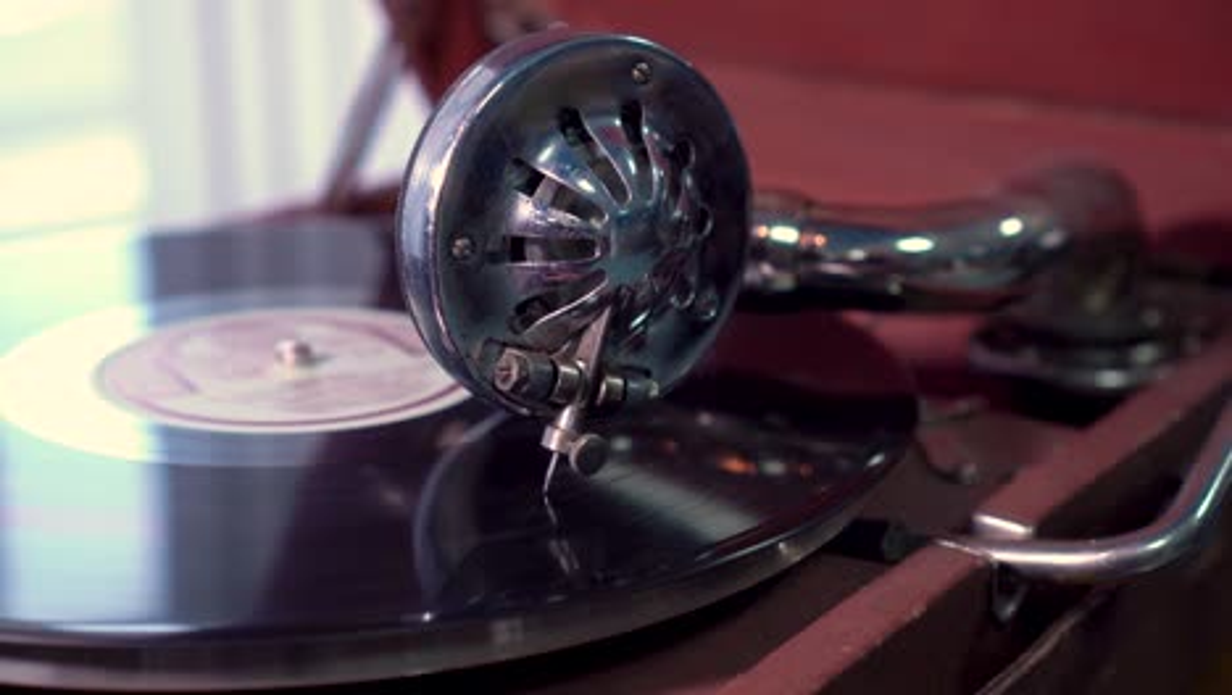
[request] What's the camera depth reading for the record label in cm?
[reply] Roughly 60.7 centimetres
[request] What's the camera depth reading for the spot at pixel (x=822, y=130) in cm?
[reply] Roughly 80.0 centimetres
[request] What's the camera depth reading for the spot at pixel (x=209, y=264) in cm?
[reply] Roughly 67.9 centimetres
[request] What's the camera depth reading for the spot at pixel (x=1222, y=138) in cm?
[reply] Roughly 73.2 centimetres
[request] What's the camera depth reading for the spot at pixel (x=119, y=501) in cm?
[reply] Roughly 53.0 centimetres
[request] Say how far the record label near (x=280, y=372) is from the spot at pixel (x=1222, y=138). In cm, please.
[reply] Roughly 25.7 centimetres
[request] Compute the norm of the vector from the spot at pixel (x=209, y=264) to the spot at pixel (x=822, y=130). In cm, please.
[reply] Roughly 19.5 centimetres
